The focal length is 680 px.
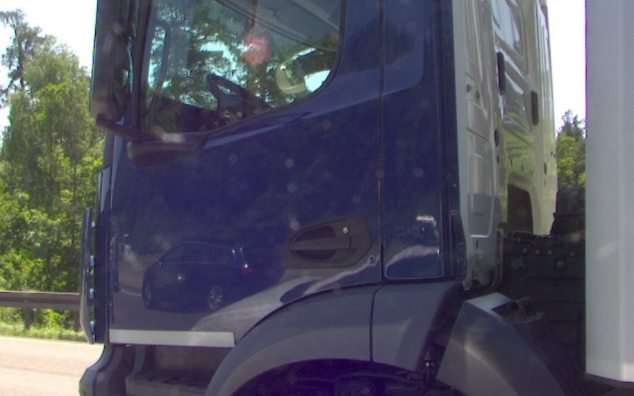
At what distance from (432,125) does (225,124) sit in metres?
0.76

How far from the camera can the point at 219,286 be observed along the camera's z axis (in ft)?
7.61

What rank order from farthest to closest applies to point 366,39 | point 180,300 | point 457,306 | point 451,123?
point 180,300 > point 366,39 > point 451,123 > point 457,306

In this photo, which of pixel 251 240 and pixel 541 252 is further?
pixel 541 252

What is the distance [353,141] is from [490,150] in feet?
1.32

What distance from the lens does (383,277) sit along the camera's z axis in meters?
2.07

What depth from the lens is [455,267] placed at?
197 cm

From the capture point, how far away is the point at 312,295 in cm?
217

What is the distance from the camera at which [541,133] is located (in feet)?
8.43

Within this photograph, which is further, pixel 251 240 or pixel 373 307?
pixel 251 240

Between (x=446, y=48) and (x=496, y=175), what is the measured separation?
0.38 meters

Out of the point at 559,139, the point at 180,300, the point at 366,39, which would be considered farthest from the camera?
the point at 559,139

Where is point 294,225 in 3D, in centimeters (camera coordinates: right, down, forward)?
(-7, 9, 220)

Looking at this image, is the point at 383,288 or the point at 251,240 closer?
the point at 383,288

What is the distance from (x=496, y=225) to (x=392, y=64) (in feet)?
1.82

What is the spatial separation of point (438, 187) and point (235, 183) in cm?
69

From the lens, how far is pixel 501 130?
1.99 metres

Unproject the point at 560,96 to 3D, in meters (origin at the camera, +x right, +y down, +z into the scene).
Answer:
(1.10, -0.44, 3.30)

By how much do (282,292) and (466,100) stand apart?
789 millimetres

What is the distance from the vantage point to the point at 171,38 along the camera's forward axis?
233 cm

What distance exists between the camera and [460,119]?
78.0 inches

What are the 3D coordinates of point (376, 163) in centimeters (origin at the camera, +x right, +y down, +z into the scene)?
(17, -10, 211)

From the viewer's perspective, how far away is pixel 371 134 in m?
2.11
